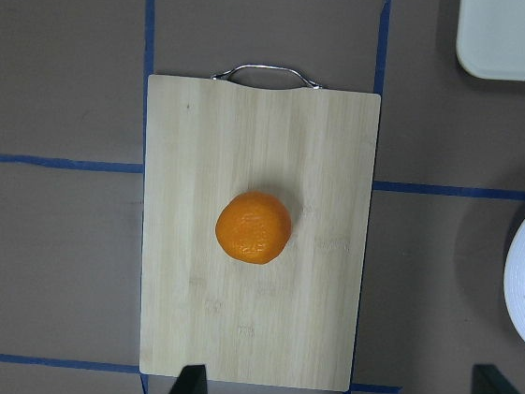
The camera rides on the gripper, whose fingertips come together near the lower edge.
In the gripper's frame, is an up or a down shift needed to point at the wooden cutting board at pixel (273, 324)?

Down

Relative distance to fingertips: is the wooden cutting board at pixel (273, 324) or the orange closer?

The orange

